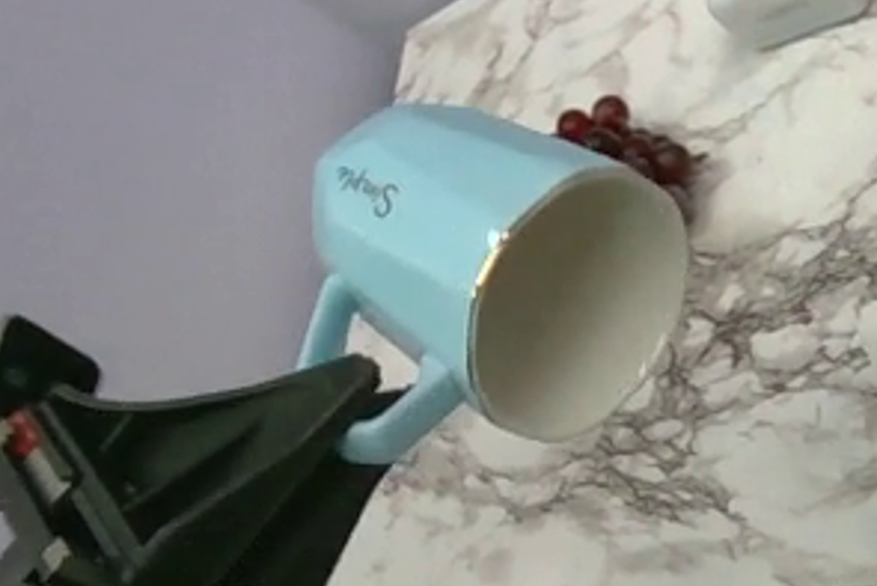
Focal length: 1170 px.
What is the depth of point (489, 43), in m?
0.805
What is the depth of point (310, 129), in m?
0.868
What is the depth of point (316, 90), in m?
0.877
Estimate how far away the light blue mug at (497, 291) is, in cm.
36.0
